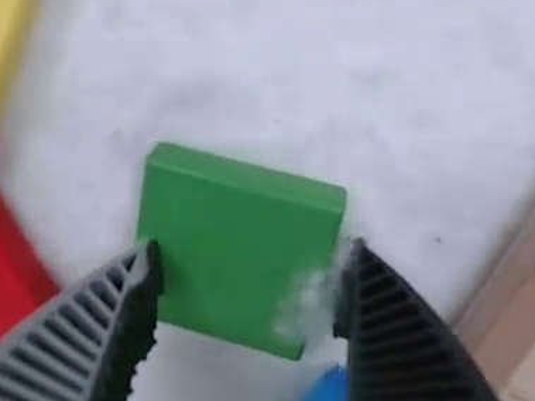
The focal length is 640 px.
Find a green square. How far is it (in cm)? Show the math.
Position in the image: (240, 230)
Edges: (137, 226), (313, 272)
Size in the image = sqrt((313 - 137)^2 + (272 - 226)^2) = 182 px
True size ≈ 3.4 cm
Depth = focal length * true size / size in the image = 640 * 3.4 / 182 = 12.0 cm
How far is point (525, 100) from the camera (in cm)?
11.0
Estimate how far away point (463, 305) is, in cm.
12.6
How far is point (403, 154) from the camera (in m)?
0.115
